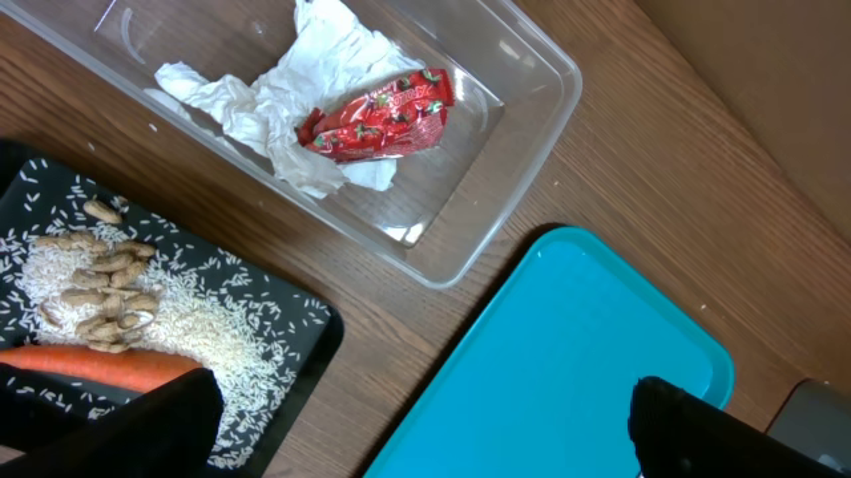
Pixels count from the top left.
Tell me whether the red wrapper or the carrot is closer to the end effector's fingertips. the red wrapper
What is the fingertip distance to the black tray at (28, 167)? 0.360 m
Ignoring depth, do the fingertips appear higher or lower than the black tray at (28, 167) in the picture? lower
